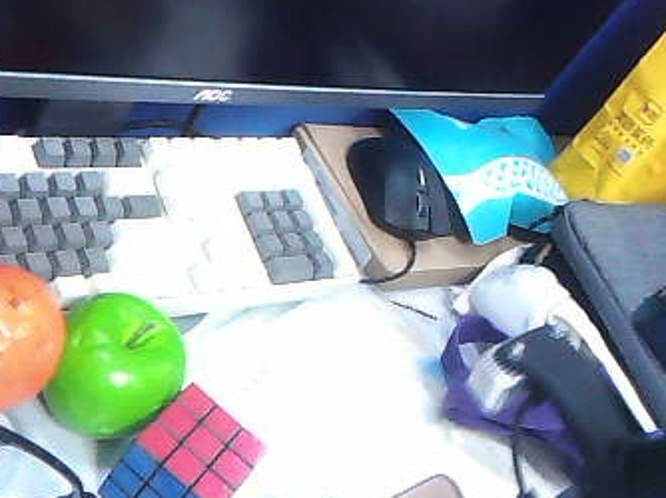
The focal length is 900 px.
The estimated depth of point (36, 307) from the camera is 0.441 metres.
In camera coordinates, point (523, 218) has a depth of 0.822 metres.
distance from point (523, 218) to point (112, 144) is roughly 0.388 metres
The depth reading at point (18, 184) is 0.549 metres.
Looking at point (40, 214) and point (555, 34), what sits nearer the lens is point (40, 214).
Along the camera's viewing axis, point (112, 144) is 0.605 metres out.
